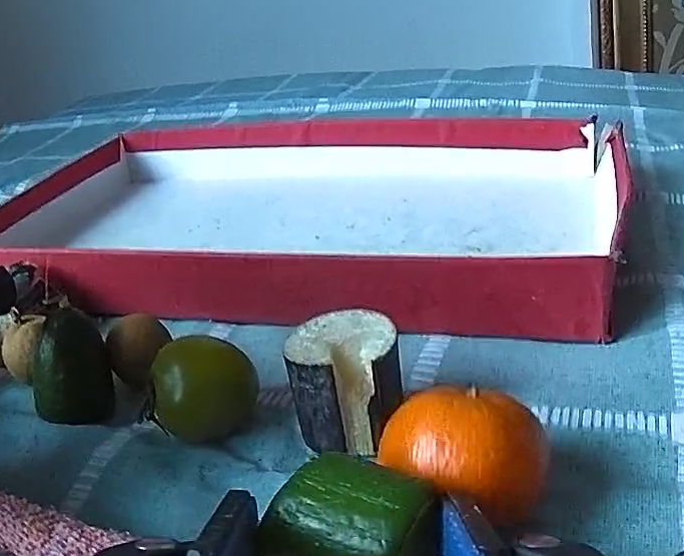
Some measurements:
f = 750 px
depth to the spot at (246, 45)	101.2cm.
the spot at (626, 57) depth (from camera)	90.7cm.
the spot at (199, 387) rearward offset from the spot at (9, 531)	4.5cm.
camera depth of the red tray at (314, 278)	28.2cm.
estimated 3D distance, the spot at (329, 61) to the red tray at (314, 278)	79.3cm.
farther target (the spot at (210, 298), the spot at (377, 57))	The spot at (377, 57).
